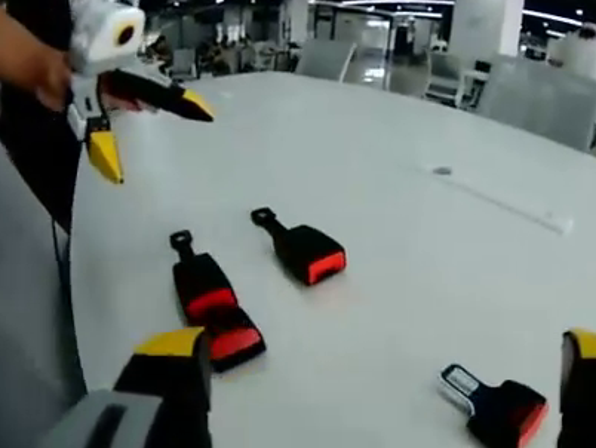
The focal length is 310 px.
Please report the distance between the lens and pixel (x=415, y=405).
Pixel (x=415, y=405) lies at roughly 194mm from the camera.

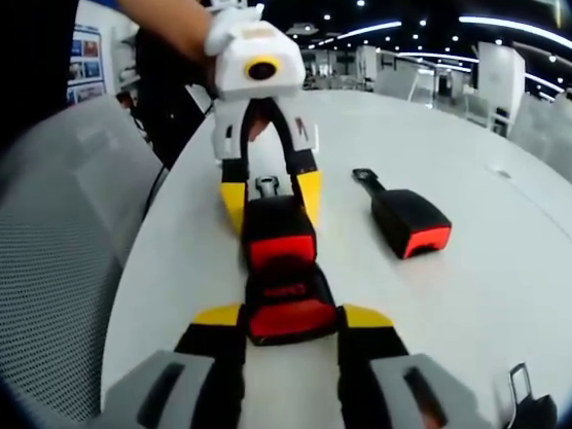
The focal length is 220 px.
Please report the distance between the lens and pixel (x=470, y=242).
Pixel (x=470, y=242) lies at roughly 155mm from the camera.

